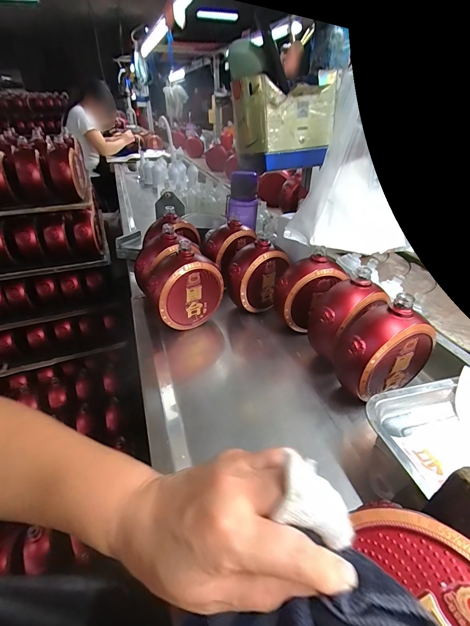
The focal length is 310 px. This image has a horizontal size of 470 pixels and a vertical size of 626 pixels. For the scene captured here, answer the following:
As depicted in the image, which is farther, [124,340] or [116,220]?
[116,220]

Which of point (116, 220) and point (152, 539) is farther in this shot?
point (116, 220)

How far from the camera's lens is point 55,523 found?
0.682ft

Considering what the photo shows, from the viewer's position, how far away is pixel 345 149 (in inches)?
18.07

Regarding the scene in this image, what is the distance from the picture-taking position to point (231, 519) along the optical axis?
0.527 ft

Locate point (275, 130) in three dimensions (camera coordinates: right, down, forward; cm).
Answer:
(6.7, -30.4, 51.7)

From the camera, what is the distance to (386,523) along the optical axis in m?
0.20

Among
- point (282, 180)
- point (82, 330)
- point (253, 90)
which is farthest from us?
point (82, 330)

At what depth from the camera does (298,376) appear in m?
0.50

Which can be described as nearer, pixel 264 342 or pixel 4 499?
pixel 4 499

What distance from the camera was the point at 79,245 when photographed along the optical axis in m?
0.95

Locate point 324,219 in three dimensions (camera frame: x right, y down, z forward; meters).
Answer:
(0.149, -0.156, 0.518)

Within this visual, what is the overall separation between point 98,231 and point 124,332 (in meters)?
0.38

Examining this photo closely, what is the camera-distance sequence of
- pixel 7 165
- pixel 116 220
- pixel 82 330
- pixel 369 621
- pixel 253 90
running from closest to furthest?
1. pixel 369 621
2. pixel 253 90
3. pixel 7 165
4. pixel 82 330
5. pixel 116 220

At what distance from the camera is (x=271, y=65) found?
452mm

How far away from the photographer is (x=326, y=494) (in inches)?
6.91

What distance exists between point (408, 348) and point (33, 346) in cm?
119.1

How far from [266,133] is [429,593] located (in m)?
0.57

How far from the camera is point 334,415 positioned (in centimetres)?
42.8

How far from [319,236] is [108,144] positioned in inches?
97.33

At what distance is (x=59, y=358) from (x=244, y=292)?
0.88 m

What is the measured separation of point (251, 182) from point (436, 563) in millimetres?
710

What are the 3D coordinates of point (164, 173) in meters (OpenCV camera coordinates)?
(-0.373, -0.737, 1.642)
